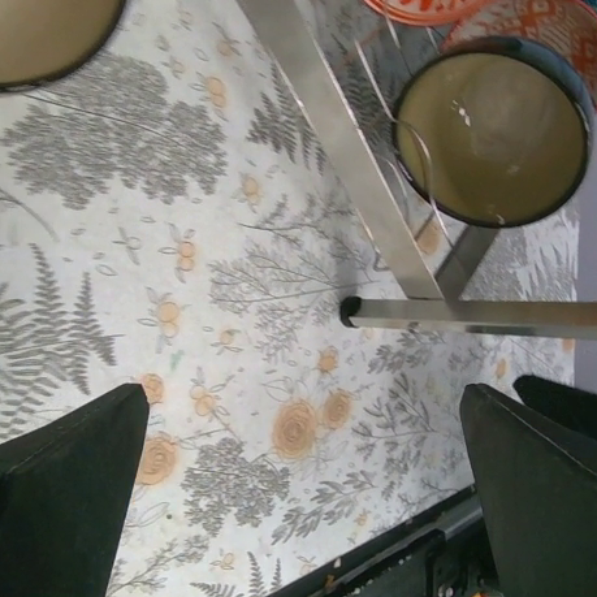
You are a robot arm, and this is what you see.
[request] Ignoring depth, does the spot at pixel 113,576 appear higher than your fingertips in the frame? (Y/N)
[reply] N
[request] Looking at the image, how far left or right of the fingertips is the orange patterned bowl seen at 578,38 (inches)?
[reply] right 7
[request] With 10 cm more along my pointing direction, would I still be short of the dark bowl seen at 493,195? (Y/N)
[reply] Y
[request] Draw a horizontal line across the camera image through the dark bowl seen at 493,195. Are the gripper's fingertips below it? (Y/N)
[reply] Y
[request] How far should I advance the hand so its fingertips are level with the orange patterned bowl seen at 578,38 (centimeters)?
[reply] 28
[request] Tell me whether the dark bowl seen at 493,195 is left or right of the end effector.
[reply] right
